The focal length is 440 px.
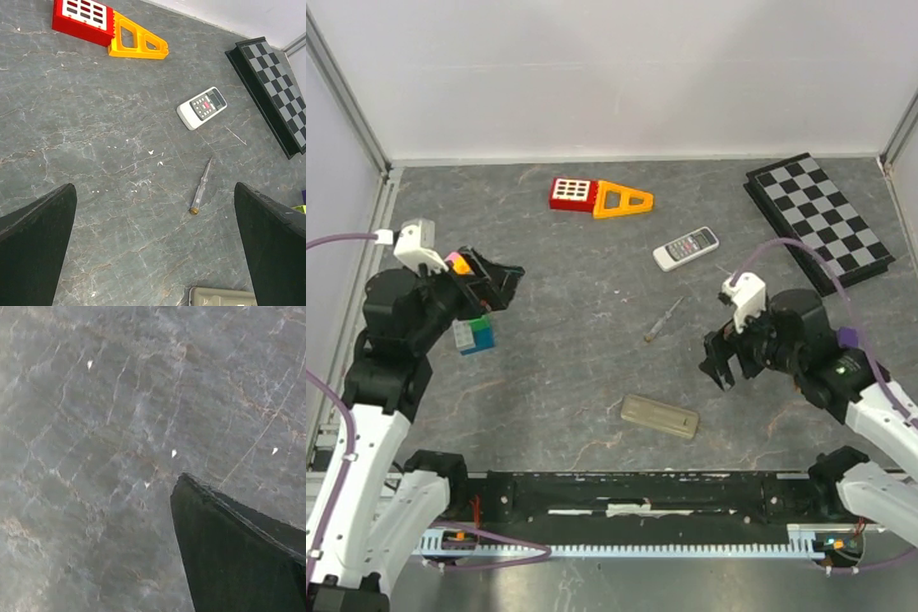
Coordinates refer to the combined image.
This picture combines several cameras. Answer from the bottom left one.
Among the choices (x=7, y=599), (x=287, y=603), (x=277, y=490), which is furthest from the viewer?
(x=277, y=490)

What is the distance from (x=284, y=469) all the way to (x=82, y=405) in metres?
0.12

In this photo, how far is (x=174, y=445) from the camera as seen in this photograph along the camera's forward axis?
26.6 centimetres

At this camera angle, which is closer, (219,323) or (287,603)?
(287,603)

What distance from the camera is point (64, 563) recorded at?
0.26 meters

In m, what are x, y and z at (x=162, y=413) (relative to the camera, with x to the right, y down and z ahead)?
(0.005, -0.027, 0.265)

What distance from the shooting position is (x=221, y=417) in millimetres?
269

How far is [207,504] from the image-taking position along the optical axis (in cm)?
12.2

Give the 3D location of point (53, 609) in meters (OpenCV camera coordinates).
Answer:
(-0.059, 0.089, 0.258)

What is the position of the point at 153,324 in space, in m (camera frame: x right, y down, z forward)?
(0.000, -0.080, 0.263)

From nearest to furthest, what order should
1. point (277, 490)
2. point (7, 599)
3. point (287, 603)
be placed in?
point (287, 603) → point (7, 599) → point (277, 490)

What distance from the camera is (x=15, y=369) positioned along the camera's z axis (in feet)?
0.83

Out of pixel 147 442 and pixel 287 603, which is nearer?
pixel 287 603

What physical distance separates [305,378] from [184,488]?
0.541 ft

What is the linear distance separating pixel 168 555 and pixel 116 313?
146 millimetres

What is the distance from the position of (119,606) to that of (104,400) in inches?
4.76

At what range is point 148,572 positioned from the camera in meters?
0.27

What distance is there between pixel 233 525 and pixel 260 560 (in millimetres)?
13

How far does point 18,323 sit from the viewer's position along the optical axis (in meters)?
0.25

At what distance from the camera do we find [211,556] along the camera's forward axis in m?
0.12

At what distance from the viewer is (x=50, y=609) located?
0.844 ft

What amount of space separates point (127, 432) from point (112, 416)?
0.01 m

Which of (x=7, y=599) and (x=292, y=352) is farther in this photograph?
(x=292, y=352)
